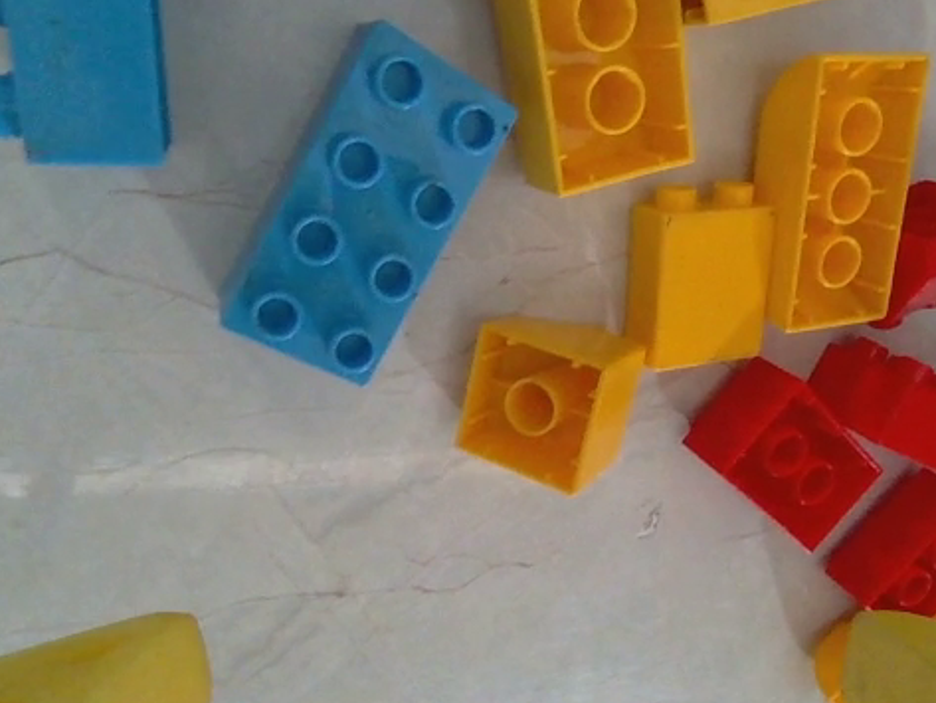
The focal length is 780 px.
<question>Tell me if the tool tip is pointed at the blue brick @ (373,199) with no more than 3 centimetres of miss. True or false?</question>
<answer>false</answer>
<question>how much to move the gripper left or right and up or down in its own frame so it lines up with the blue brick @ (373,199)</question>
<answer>left 2.8 centimetres; up 3.5 centimetres</answer>
